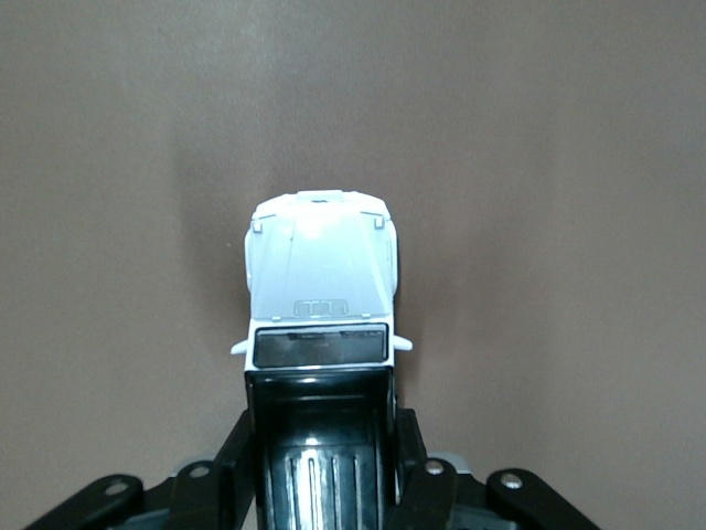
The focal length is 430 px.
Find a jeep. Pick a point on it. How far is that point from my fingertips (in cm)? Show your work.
Where the fingertips would meet: at (329, 431), depth ≈ 16.4 cm
Jeep: at (320, 277), depth ≈ 13.5 cm
Forward = object depth − fingertip depth = 13.5 − 16.4 = -2.9 cm
Right of the fingertips ≈ -0.1 cm
Down from the fingertips ≈ -6.0 cm
Total distance = √(forward² + right² + down²) = √((-2.9)² + (-0.1)² + (-6.0)²) = 6.7 cm
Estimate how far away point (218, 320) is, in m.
0.167
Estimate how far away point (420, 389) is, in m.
0.177
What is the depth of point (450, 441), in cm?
18.1
